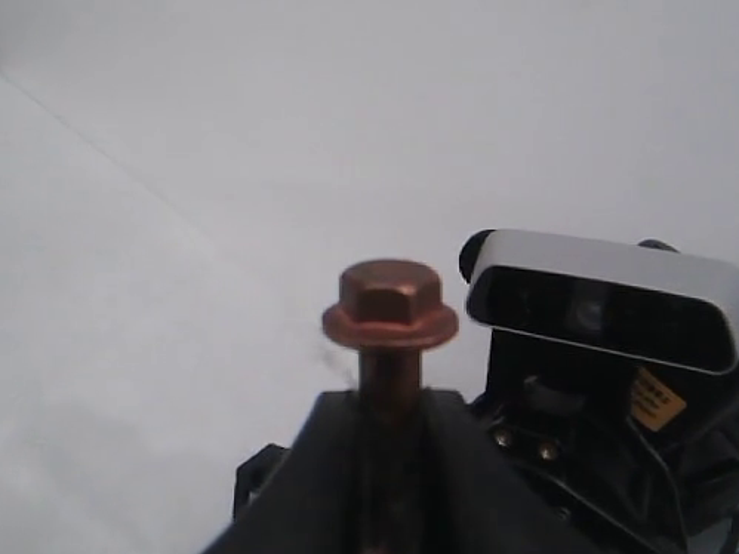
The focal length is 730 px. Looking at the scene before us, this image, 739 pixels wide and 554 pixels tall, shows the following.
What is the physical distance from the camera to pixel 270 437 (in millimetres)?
612

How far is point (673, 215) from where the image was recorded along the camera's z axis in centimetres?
63.7

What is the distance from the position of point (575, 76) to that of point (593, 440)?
473 millimetres

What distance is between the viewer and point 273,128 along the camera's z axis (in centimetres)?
68.9

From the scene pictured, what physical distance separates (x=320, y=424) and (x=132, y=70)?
672mm

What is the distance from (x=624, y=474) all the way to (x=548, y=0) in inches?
19.42

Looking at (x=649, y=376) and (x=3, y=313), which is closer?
(x=649, y=376)

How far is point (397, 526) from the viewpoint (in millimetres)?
105

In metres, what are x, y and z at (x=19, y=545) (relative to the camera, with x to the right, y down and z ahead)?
(-0.190, 0.146, 0.413)

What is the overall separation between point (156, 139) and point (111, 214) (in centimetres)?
8.5

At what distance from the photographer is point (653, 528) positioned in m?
0.207

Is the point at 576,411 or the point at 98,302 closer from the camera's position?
the point at 576,411

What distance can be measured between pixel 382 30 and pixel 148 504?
0.424 m

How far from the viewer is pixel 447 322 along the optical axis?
0.103 meters

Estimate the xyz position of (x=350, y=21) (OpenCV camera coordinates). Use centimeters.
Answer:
(-1.7, -22.7, 64.1)

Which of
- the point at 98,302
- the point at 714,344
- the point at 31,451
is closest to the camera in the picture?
the point at 714,344

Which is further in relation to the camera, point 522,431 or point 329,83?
point 329,83

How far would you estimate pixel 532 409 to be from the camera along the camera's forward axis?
0.207 meters

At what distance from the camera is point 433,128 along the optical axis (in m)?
0.657

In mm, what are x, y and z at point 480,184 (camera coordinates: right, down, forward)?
(102, -85, 664)

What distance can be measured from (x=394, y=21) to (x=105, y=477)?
0.429 m

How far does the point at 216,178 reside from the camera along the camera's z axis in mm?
719

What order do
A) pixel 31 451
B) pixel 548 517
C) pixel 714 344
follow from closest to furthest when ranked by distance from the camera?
pixel 548 517, pixel 714 344, pixel 31 451
